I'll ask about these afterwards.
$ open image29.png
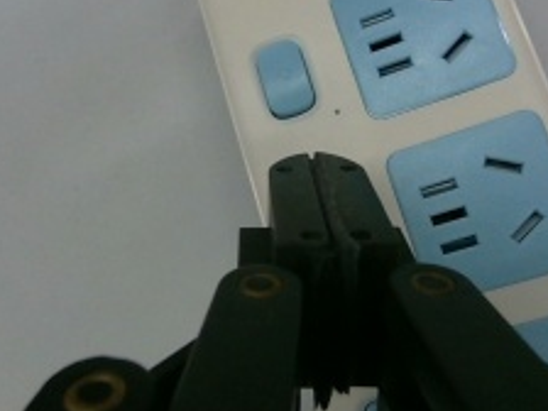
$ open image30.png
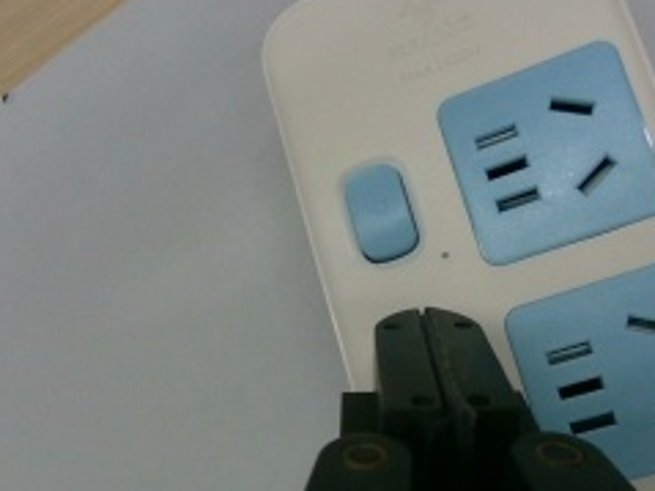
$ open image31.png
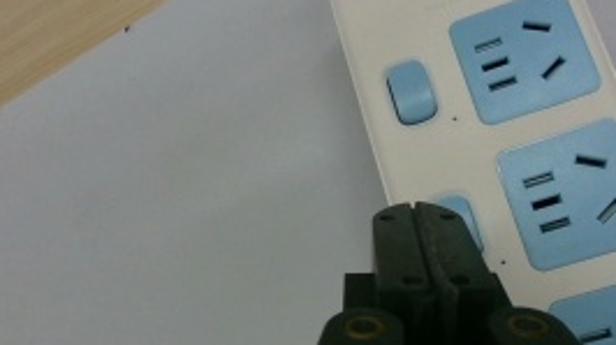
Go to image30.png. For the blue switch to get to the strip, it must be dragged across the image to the right.
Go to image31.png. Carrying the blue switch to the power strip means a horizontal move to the right in the frame.
